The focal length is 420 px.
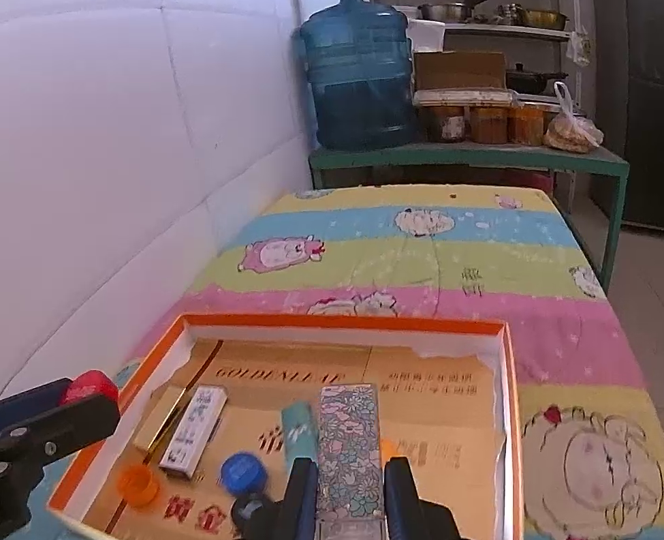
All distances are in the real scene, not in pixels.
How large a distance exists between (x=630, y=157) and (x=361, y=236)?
1.733 meters

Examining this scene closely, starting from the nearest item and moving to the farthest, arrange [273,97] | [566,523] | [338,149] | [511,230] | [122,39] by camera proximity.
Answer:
[566,523] < [122,39] < [511,230] < [273,97] < [338,149]

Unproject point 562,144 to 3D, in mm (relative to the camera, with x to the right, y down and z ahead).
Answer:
(566, -348, 916)

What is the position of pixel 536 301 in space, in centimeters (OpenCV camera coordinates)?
(20.7, 2.4, 38.8)

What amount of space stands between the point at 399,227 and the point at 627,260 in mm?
1445

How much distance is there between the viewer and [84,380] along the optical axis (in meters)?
0.163

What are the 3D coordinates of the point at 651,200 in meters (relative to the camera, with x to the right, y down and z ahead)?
(1.528, -0.440, 1.596)

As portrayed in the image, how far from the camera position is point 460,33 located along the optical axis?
71.56 inches

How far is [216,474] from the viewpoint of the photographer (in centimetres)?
25.6

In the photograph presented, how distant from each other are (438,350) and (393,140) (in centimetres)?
80.1

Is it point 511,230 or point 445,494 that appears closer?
point 445,494

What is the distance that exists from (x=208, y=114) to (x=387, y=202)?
321mm

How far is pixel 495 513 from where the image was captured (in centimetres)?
19.9

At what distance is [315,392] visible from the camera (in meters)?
0.312

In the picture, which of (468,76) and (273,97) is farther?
(468,76)

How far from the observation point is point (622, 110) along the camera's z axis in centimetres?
149.7

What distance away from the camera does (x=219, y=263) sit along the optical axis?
56.8 cm

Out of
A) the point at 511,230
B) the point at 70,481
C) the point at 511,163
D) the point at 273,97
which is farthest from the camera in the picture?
the point at 511,163

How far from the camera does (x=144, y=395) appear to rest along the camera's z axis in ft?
1.073

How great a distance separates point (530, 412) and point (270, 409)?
0.647ft

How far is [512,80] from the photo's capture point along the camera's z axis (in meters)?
1.802

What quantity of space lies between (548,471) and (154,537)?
0.873 feet
